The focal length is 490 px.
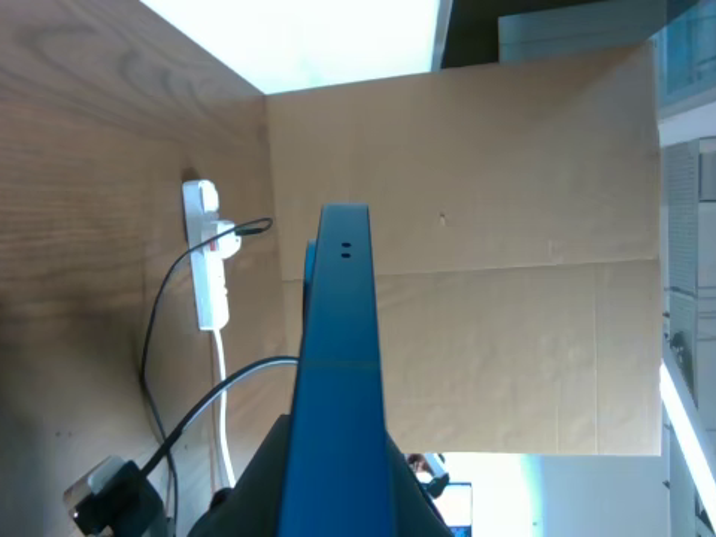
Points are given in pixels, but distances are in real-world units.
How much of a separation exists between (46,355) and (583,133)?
94.5 cm

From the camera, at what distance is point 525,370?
1.031 meters

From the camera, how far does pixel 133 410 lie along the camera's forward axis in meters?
0.499

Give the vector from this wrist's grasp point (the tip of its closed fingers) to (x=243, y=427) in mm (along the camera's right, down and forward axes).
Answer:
(-189, 236, 718)

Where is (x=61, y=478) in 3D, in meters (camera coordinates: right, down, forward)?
(-0.249, 0.177, 0.392)

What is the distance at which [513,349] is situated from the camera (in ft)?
3.373

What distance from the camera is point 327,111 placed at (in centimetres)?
101.9

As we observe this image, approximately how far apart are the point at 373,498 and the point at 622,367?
1091 millimetres

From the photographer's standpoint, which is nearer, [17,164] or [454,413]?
[17,164]

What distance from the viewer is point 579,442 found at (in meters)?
1.035

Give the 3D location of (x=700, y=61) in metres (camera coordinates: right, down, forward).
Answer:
(1.854, -1.122, 2.703)

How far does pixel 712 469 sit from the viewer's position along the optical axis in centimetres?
287.8

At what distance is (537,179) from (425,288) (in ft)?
1.013

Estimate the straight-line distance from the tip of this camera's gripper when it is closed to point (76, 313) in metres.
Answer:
0.411

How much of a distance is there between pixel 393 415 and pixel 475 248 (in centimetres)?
41.0

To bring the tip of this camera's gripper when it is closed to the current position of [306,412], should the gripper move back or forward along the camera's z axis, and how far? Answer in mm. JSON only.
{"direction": "back", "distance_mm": 19}

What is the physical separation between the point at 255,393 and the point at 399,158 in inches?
21.38

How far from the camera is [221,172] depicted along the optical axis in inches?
30.89

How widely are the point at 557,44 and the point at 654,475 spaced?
3036 millimetres

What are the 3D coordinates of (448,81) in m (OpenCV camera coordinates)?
(0.177, -0.370, 0.967)

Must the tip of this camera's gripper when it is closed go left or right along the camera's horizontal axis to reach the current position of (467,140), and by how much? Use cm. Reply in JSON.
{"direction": "right", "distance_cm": 22.3}

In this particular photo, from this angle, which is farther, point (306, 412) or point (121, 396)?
point (121, 396)

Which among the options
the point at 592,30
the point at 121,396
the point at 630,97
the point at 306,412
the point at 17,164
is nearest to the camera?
the point at 306,412

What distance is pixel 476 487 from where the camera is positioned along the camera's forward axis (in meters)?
3.662

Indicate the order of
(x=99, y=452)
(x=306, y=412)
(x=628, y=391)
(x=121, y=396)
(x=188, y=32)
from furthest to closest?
1. (x=628, y=391)
2. (x=188, y=32)
3. (x=121, y=396)
4. (x=99, y=452)
5. (x=306, y=412)

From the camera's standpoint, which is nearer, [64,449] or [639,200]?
[64,449]

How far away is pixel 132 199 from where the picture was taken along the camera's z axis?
52.4cm
